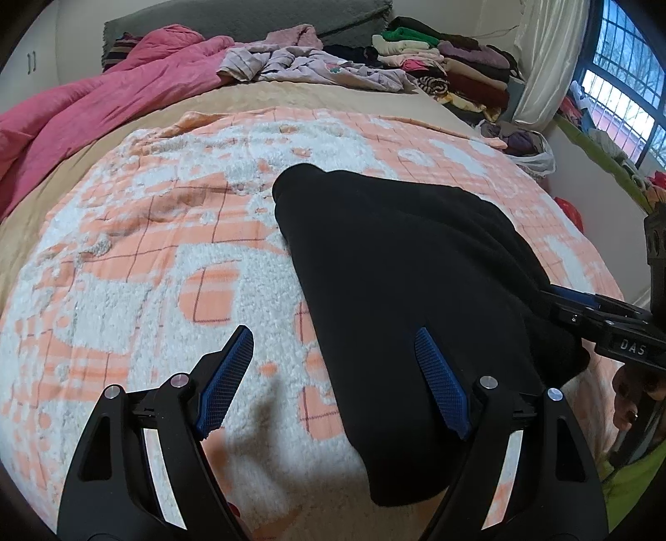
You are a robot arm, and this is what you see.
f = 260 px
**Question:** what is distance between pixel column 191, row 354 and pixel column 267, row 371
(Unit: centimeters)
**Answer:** 5.3 cm.

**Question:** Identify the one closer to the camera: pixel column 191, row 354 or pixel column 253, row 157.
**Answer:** Pixel column 191, row 354.

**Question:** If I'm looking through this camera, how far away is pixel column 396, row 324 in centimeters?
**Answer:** 12.7 cm.

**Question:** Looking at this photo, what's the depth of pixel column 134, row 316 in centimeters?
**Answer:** 14.7 cm.

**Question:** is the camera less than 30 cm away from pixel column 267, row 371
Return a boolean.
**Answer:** True

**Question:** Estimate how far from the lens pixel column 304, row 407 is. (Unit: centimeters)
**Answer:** 13.6 cm.

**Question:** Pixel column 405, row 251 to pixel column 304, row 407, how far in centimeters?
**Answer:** 11.4 cm.

